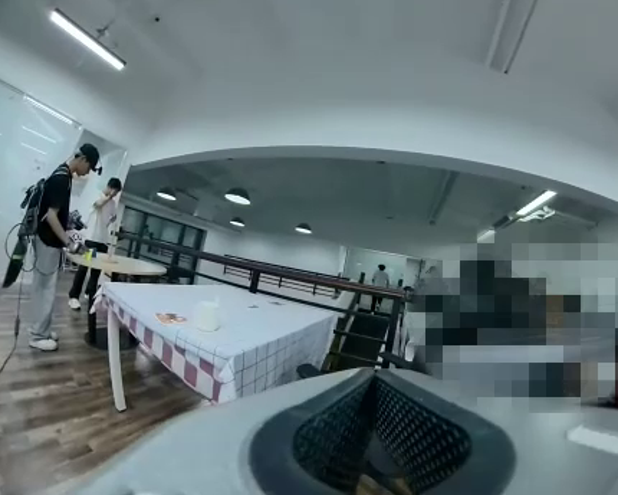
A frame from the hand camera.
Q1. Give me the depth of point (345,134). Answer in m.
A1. 1.853

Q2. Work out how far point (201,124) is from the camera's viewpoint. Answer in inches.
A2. 109.9

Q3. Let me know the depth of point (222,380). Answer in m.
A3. 0.591

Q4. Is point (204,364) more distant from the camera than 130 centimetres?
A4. no

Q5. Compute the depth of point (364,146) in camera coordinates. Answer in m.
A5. 1.751

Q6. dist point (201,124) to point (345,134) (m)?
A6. 2.123

